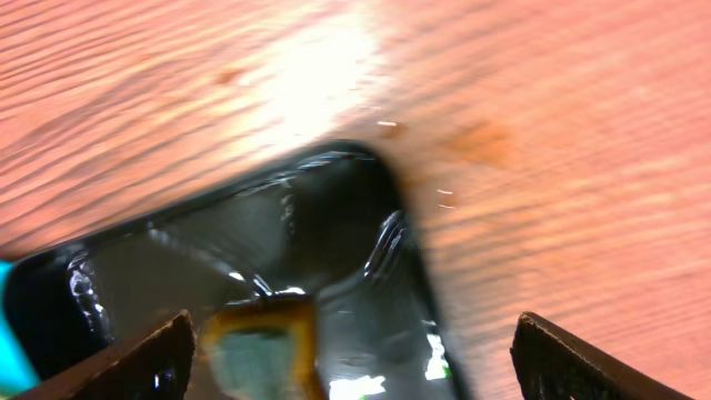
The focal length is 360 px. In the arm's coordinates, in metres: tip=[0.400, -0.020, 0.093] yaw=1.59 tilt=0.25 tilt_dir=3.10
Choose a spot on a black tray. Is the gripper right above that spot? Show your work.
Black tray: at (300, 228)
Going straight down, the gripper lands at: (350, 232)
Offset right in the image ~ -0.026 m
Offset up in the image ~ 0.002 m
Image right, in the arm's axes = (cos(yaw), sin(yaw)) = (cos(1.59), sin(1.59)) = (-0.019, 1.000)
Image up, in the arm's axes = (-sin(yaw), cos(yaw)) = (-1.000, -0.019)
Move = offset right * image right + offset up * image up = -0.026 * (-0.019, 1.000) + 0.002 * (-1.000, -0.019) = (-0.002, -0.026) m
Goal = tip + move = (0.400, -0.020) + (-0.002, -0.026) = (0.398, -0.046) m
Length of the move = sqrt((-0.002)**2 + (-0.026)**2) = 0.026 m
Lined up (within 0.02 m)? 0.026 >= 0.02, so no
